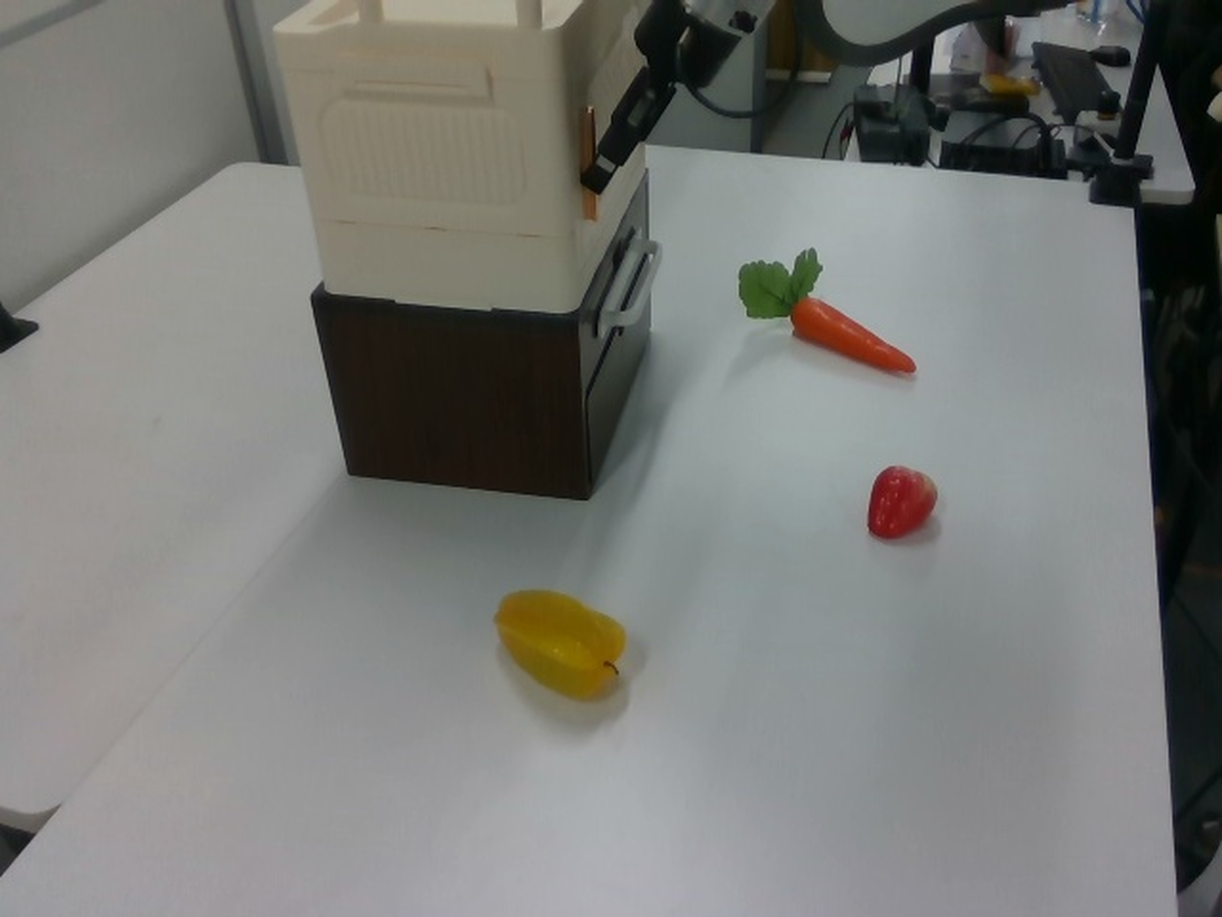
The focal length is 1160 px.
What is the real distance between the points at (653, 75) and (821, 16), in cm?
17.7
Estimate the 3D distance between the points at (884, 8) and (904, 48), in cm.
3.7
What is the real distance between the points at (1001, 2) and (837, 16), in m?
0.11
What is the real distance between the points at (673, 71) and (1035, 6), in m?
0.28
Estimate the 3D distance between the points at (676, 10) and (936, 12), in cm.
21.8
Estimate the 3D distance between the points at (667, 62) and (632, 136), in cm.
6.3
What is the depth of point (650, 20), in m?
0.92
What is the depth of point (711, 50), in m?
0.91
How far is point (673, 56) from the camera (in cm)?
91.5
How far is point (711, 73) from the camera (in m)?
0.94
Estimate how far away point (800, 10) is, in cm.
80.5
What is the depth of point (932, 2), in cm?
77.1
